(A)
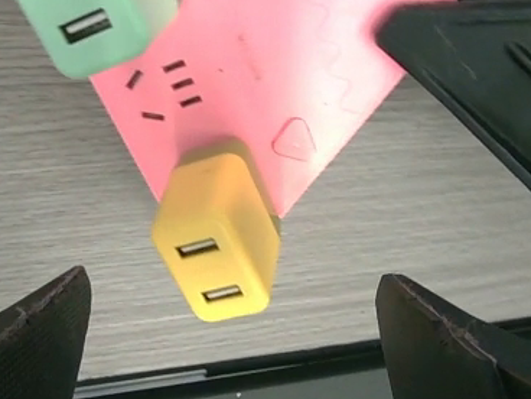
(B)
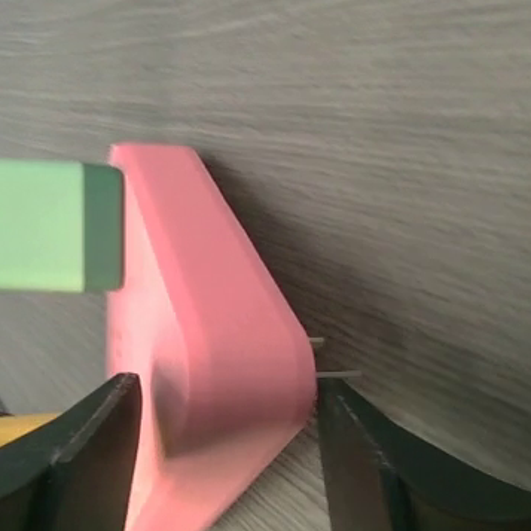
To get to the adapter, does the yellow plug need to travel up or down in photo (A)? up
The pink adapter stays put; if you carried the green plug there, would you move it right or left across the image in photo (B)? right
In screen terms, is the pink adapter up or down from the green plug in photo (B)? down
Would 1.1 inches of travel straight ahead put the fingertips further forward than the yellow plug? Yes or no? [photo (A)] yes
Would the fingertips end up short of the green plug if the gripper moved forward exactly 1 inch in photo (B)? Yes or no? yes
